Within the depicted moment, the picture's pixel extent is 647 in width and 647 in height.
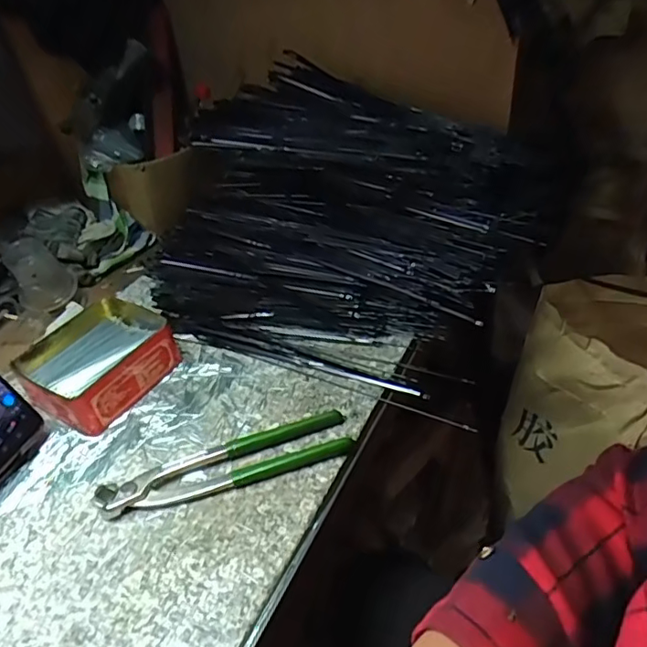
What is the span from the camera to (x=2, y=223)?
77.1 centimetres

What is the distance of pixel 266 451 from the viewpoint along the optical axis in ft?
1.510

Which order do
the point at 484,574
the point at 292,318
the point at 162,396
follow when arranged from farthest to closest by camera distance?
the point at 292,318, the point at 162,396, the point at 484,574

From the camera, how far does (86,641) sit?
13.99 inches

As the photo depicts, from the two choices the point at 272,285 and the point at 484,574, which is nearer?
the point at 484,574

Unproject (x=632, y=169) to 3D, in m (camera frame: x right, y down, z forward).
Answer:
(0.564, -0.281, 1.005)

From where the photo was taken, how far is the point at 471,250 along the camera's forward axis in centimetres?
56.2

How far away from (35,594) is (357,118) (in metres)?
0.569

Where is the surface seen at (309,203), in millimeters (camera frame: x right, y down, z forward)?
(-16, -136, 624)

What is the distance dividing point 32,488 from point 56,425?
0.222 feet

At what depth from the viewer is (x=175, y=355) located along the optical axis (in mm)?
554

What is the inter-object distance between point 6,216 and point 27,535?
20.98 inches

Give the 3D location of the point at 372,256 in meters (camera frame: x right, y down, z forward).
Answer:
(0.049, -0.068, 0.557)

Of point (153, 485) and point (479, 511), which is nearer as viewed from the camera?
point (153, 485)

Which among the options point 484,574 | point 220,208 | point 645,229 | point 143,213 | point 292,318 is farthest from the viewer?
point 645,229

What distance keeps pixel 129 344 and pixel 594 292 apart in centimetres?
57.5

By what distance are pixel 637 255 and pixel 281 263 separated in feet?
2.773

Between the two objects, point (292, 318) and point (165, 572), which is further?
point (292, 318)

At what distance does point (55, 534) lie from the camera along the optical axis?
421mm

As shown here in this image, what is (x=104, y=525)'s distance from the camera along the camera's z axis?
0.420 metres

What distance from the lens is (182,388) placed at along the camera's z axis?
20.90 inches

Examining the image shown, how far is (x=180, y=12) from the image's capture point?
2.839 ft

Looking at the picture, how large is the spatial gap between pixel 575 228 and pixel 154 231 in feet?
2.452
